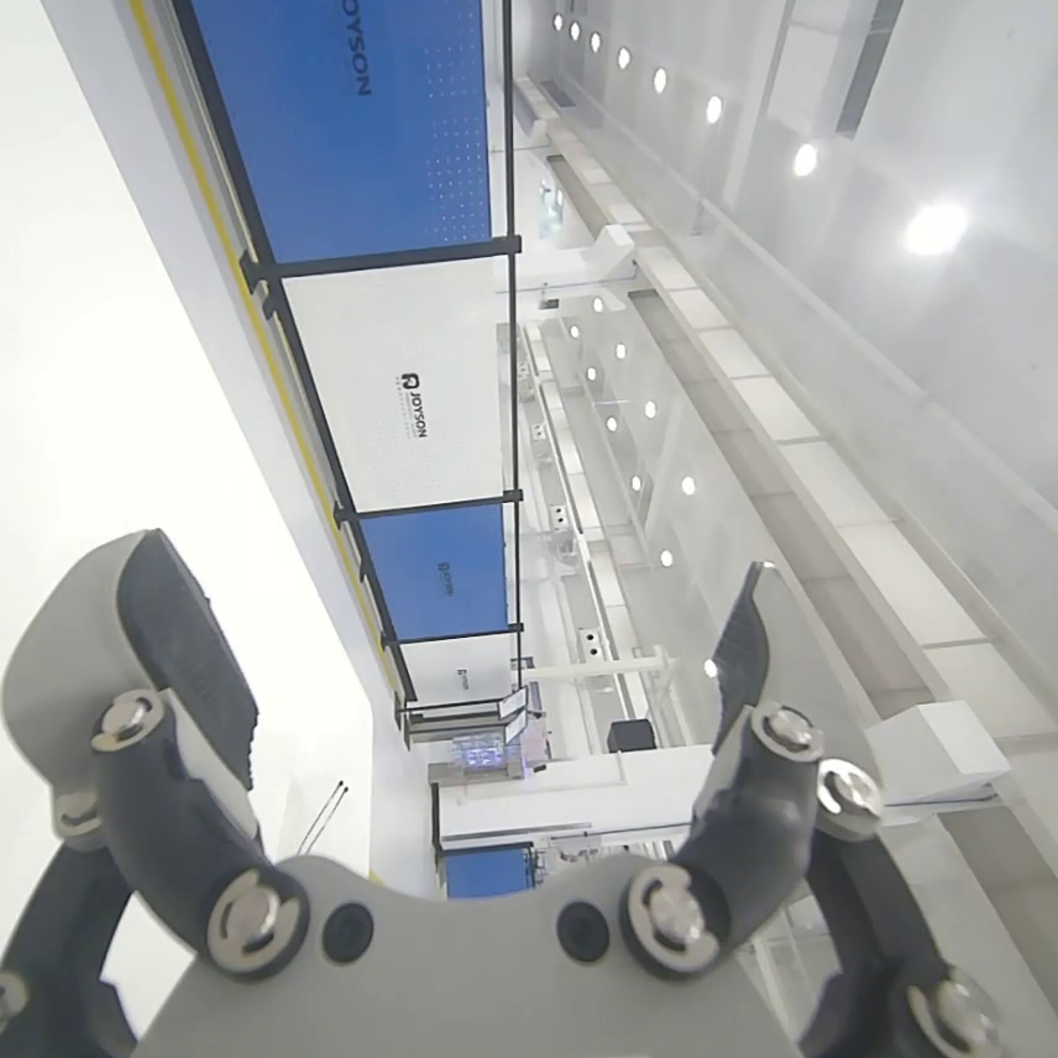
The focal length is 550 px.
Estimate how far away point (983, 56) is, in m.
3.346
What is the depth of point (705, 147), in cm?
589.9
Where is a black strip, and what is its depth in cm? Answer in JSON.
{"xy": [493, 247], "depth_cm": 216.9}
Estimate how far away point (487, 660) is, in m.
3.821
